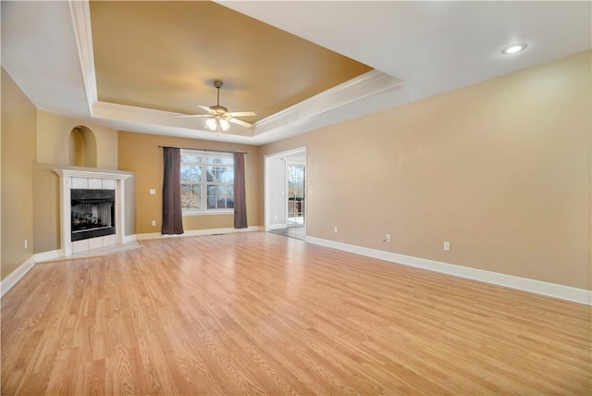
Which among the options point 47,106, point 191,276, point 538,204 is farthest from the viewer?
point 47,106

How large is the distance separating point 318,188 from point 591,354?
4896 mm

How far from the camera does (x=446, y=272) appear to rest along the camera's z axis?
3996 mm

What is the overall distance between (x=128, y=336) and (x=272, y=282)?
1.72 m

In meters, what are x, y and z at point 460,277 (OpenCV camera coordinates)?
(2.29, 1.10, 3.81)

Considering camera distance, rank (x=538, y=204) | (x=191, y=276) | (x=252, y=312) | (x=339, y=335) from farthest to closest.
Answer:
1. (x=191, y=276)
2. (x=538, y=204)
3. (x=252, y=312)
4. (x=339, y=335)

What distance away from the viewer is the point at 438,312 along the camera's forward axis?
8.80 ft

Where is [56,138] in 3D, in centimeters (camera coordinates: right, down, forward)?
(-443, -111, 506)

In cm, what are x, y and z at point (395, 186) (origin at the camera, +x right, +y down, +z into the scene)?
(172, -20, 471)

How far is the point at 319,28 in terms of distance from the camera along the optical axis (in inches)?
97.7

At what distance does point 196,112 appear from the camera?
6113mm

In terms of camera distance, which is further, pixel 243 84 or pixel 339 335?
pixel 243 84

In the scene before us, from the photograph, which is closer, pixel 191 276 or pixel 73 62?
pixel 73 62

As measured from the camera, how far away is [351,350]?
6.64 feet

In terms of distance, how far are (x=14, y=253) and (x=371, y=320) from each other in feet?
15.1

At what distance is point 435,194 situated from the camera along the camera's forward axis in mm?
4168

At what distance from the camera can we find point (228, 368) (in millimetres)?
1812

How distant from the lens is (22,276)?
150 inches

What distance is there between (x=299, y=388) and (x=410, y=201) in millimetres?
3578

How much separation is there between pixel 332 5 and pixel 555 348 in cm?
315

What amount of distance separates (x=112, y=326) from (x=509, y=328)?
3.45 meters

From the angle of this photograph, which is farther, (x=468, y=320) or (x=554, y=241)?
(x=554, y=241)

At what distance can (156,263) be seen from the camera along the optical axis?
459cm
